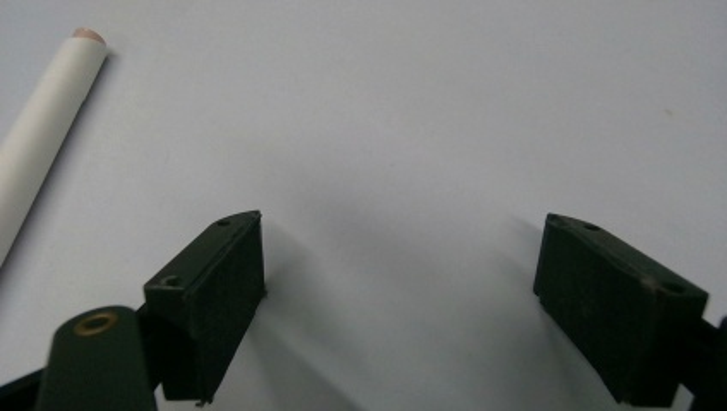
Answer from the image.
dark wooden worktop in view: Nope.
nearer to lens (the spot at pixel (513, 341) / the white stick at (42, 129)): The spot at pixel (513, 341).
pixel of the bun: Not in view.
